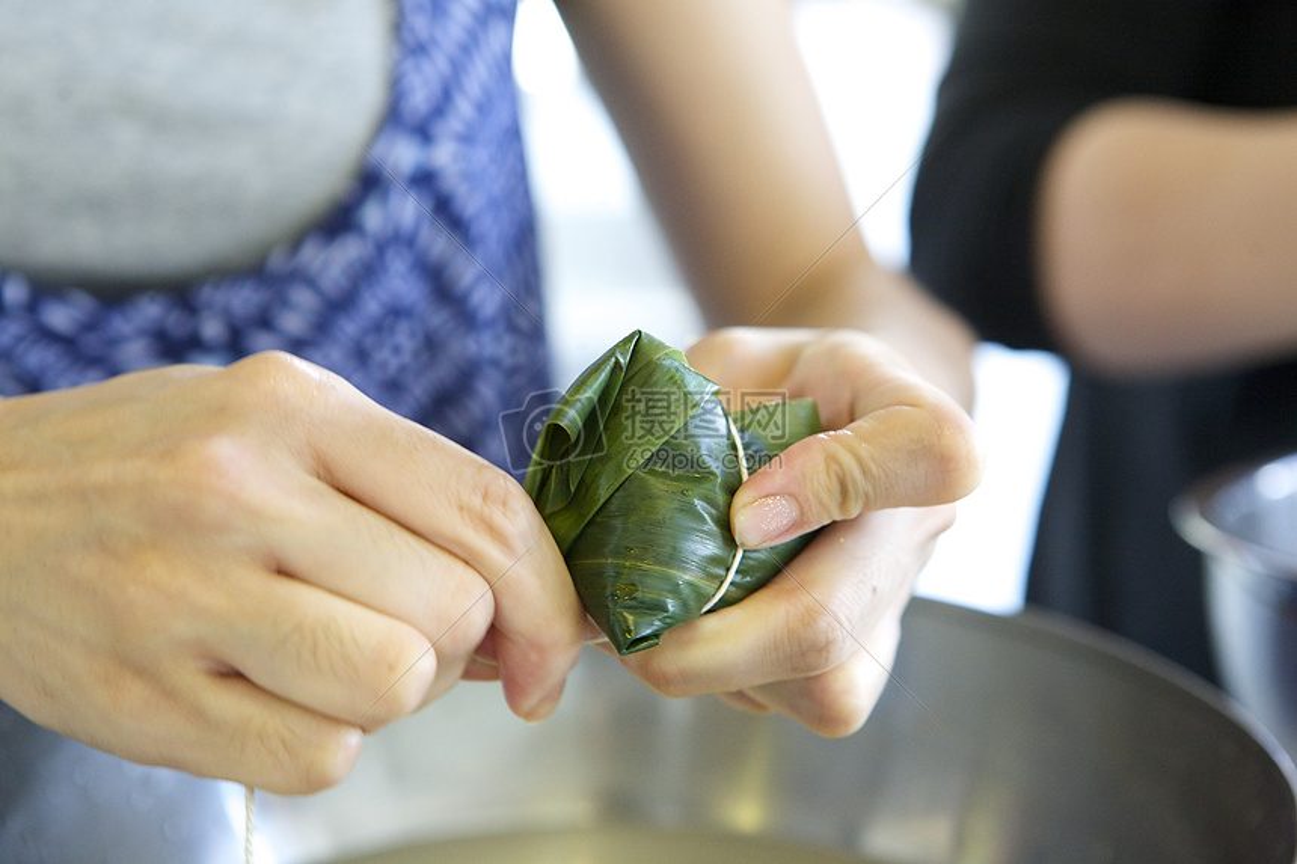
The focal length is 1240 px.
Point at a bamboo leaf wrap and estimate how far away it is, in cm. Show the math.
Pixel: (653, 487)
Endpoints: (647, 647), (659, 343)
Apparent span = √((659 - 647)² + (647 - 343)²) = 304 px
Physical span ≈ 7.2 cm
Distance from the camera = focal length · physical span / apparent span = 1240 · 7.2 / 304 = 29.4 cm
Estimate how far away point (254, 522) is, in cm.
25.9
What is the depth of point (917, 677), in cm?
37.2
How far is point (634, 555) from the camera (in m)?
0.288
